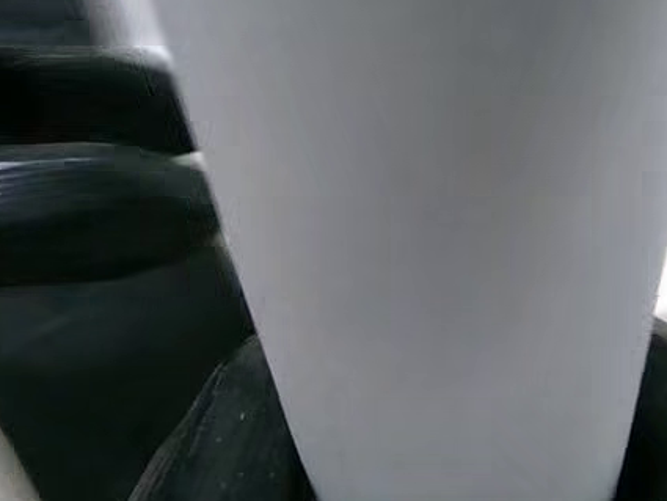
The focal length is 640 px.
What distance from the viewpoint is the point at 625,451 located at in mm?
61

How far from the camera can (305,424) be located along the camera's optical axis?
0.06 metres

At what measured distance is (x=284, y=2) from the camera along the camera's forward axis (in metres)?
0.05

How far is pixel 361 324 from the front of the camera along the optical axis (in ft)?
0.17

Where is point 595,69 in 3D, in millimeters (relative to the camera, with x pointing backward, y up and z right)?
(-46, 13, 19)

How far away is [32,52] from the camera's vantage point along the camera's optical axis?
0.15 meters

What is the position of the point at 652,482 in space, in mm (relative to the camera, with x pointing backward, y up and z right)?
(-59, -23, 31)

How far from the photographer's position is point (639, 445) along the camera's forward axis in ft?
0.20

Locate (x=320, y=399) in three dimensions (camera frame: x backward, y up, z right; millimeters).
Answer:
(-57, -13, -1)

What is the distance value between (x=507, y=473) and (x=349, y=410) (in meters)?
0.01

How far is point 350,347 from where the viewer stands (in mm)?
53

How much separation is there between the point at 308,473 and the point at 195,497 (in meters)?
0.01

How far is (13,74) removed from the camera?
5.85 inches

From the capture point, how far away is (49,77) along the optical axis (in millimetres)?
151

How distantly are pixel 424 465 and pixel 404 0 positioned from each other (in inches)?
1.50

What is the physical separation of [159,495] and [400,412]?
0.02 m
